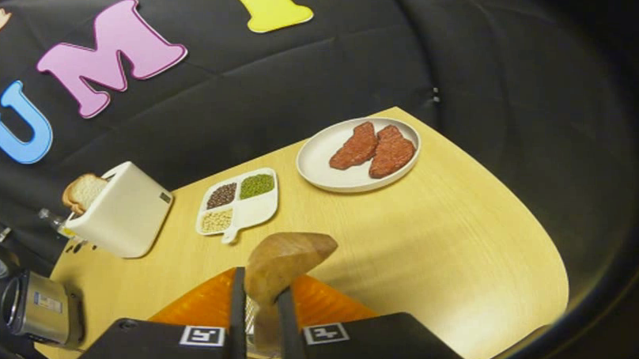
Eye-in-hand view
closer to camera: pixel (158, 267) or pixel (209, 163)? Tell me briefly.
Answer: Pixel (158, 267) is nearer.
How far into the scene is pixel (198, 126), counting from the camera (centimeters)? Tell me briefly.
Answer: 50.6 centimeters, roughly.
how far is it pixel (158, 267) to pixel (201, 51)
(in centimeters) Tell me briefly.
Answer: Around 49.7 centimeters.
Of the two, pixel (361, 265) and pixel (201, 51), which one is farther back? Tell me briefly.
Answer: I think pixel (201, 51).
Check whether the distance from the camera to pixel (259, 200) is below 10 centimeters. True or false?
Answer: false
